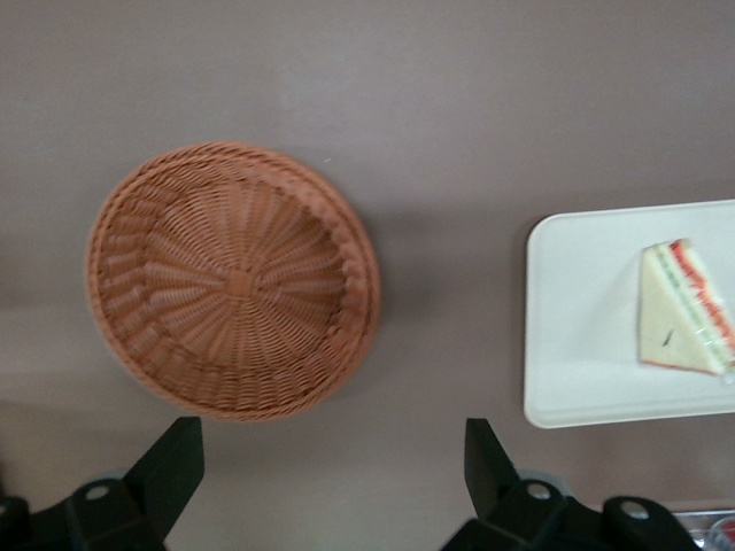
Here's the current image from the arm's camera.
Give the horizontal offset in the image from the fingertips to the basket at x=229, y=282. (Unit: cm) left: 14.1
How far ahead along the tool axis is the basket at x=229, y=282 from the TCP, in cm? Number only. 32.8
